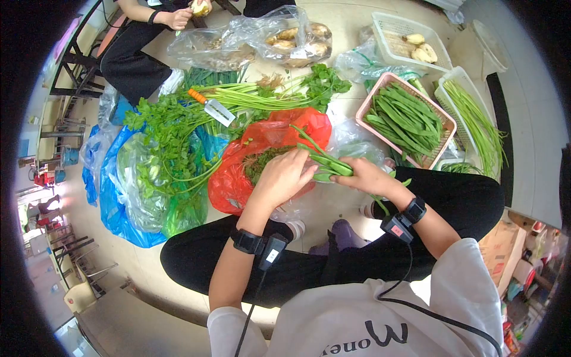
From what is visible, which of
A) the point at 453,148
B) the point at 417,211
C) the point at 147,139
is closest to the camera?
the point at 417,211

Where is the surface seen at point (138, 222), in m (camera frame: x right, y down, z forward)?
(-0.607, 0.129, 0.503)

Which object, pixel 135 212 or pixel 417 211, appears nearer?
pixel 417 211

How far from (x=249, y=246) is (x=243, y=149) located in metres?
0.389

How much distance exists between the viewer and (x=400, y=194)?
0.291 m

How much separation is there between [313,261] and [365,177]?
22.4 cm

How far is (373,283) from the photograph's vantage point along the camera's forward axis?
30.1 centimetres

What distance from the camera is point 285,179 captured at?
308 mm

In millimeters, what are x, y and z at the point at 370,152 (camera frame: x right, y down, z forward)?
(216, -106, 494)

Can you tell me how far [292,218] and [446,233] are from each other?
0.372 m

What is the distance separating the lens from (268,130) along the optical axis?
0.524 meters

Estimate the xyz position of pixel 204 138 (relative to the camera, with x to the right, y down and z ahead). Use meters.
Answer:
(-0.362, -0.201, 0.644)

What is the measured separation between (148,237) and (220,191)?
1.421 feet

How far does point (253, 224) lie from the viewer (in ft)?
0.989

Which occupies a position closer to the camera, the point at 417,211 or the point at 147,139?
the point at 417,211

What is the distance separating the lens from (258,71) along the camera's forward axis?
648 mm

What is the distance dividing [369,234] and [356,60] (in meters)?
0.698

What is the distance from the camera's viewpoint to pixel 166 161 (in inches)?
20.57

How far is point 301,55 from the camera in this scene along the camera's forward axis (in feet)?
1.656

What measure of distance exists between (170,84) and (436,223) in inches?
42.49

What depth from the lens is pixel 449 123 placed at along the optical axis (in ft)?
1.458

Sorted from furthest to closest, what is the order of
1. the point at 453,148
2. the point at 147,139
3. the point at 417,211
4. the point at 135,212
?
the point at 453,148 → the point at 135,212 → the point at 147,139 → the point at 417,211

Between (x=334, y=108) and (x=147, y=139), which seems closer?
(x=147, y=139)
